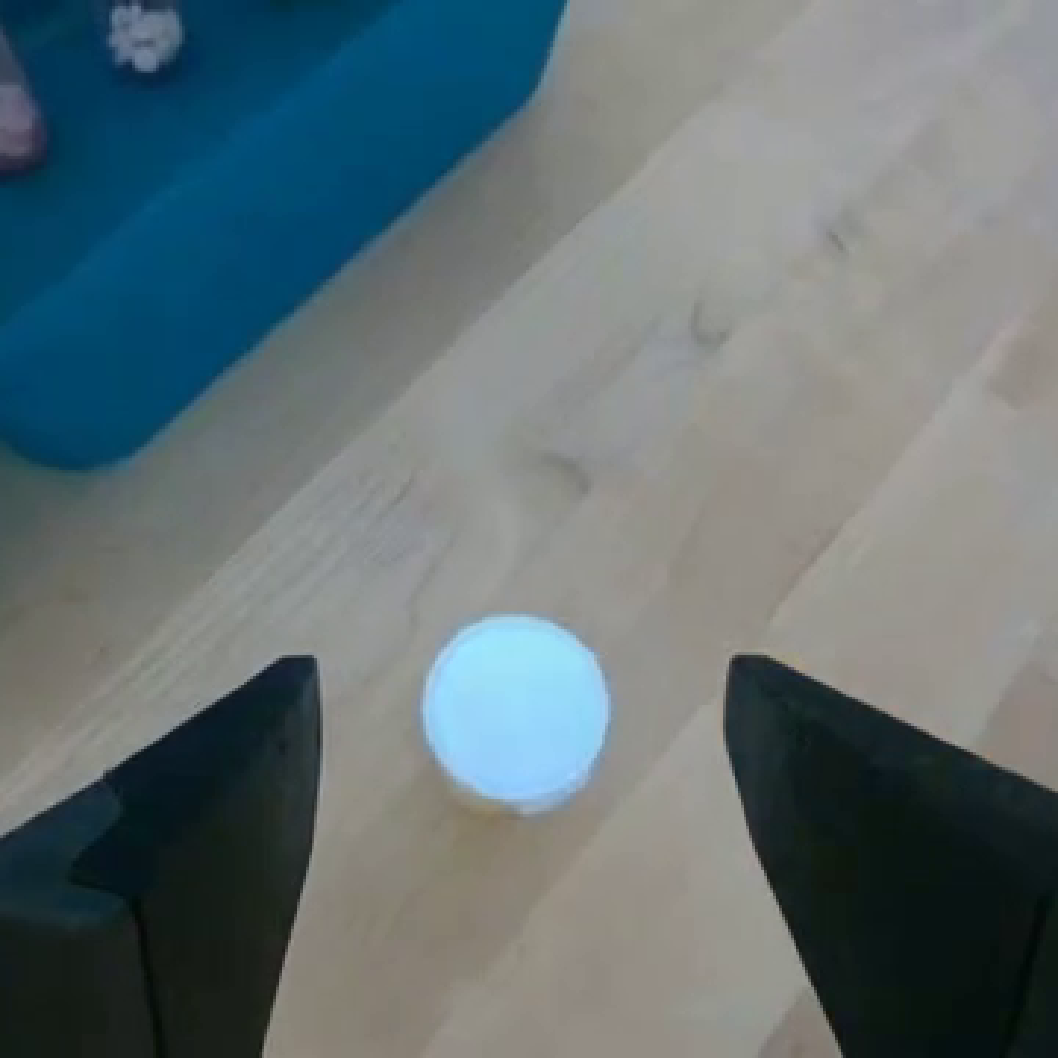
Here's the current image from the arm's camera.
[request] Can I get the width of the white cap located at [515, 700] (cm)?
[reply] 2.6 cm
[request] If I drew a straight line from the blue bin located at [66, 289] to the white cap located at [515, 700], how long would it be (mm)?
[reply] 96 mm
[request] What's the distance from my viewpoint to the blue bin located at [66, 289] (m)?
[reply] 0.151 m
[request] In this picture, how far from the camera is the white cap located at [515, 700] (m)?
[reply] 0.133 m
